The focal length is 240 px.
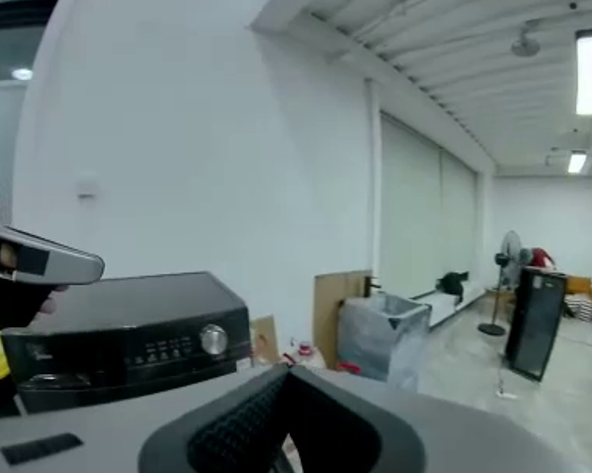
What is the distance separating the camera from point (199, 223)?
1227 millimetres

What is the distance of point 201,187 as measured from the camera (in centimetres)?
122.6

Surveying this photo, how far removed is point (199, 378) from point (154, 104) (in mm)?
1286

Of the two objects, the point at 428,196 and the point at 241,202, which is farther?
the point at 428,196

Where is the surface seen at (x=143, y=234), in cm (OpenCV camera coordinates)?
(-76.2, -2.0, 106.4)

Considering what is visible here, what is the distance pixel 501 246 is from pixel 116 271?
430.5 cm

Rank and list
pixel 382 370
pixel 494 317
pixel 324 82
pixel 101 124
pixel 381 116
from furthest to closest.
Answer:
pixel 494 317 → pixel 381 116 → pixel 324 82 → pixel 382 370 → pixel 101 124

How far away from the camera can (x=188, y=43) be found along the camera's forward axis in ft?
3.644

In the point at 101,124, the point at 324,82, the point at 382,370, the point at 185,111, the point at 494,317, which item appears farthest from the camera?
the point at 494,317

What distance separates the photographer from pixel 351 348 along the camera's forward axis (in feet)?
5.415

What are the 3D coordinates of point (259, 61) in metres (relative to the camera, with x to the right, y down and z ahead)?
(-0.235, -1.156, 1.376)

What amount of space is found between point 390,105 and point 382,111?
4.47 inches

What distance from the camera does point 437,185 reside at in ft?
10.530

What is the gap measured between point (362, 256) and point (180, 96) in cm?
175.2

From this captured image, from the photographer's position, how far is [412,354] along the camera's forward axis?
152.9 centimetres

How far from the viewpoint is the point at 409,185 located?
2725 mm

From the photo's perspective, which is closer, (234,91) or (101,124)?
(101,124)

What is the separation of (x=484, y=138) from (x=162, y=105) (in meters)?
4.690

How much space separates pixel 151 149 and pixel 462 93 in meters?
3.195

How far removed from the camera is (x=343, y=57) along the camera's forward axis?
65.03 inches

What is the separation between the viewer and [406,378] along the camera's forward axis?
1519 mm

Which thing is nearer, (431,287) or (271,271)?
(271,271)

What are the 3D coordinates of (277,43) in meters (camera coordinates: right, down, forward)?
(-0.120, -1.382, 1.445)
